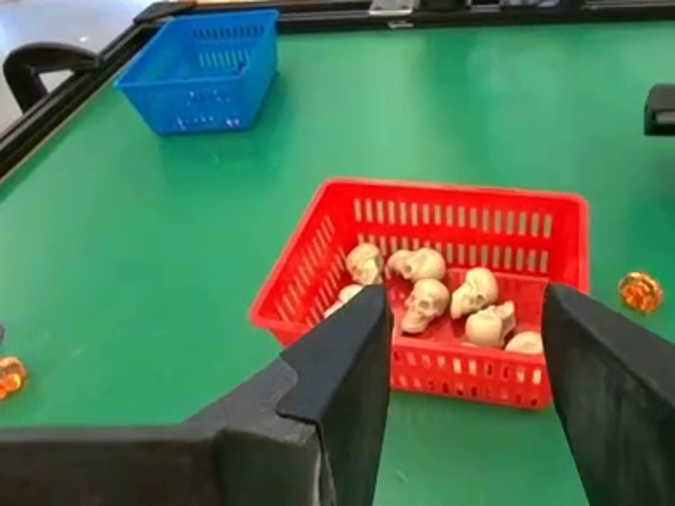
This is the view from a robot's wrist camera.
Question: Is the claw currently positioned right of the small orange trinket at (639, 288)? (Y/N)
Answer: N.

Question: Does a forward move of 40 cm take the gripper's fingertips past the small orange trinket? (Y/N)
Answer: Y.

